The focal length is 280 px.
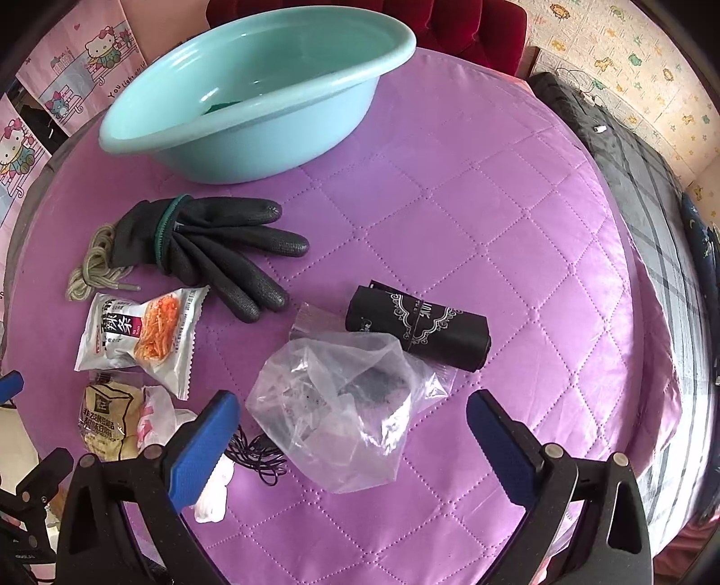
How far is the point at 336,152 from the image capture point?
20.4 centimetres

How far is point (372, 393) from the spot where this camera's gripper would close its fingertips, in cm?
3.6

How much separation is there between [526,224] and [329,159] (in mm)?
167

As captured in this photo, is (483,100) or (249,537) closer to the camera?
(249,537)

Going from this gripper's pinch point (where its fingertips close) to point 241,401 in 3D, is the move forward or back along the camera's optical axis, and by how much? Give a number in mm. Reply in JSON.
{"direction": "forward", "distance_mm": 25}

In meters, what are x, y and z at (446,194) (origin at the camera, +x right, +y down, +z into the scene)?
(0.069, -0.089, 0.188)

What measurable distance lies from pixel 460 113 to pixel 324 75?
0.635 feet

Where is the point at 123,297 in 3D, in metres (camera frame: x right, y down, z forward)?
(-0.191, -0.012, 0.169)

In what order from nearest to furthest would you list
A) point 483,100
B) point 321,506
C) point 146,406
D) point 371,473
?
point 371,473 → point 146,406 → point 321,506 → point 483,100

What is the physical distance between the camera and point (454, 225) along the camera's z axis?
180 millimetres

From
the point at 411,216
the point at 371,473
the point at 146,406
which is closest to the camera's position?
the point at 371,473

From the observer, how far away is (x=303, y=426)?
0.100m

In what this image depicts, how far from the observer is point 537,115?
0.222 meters

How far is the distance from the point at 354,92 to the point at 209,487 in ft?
0.839

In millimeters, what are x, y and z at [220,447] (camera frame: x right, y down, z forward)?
(-51, 52, 88)

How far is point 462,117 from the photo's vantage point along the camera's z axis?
21.6cm

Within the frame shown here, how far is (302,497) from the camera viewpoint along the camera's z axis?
139 mm

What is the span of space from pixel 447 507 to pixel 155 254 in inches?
10.14

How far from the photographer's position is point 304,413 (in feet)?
0.334

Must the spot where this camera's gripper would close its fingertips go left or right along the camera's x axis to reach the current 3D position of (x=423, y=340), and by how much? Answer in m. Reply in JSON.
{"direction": "right", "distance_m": 0.033}

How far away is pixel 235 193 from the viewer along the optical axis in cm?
19.6

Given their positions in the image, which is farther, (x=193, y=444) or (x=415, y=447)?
(x=415, y=447)

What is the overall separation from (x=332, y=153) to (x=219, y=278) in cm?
13.9

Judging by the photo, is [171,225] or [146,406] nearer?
[146,406]

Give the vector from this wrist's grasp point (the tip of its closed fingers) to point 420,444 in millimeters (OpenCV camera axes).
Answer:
(36, 40, 15)

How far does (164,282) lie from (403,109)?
271 millimetres

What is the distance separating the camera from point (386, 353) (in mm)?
96
